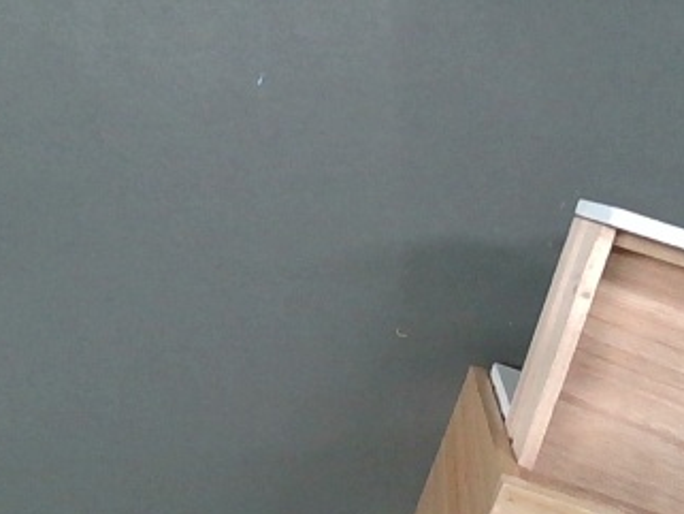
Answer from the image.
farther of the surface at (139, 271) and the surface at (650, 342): The surface at (139, 271)
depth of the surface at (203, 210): 597 millimeters
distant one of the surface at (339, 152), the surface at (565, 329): The surface at (339, 152)
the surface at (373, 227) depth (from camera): 590 millimeters
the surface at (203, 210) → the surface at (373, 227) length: 122 millimeters
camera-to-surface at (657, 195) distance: 570 millimeters
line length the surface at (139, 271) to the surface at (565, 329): 325 millimeters
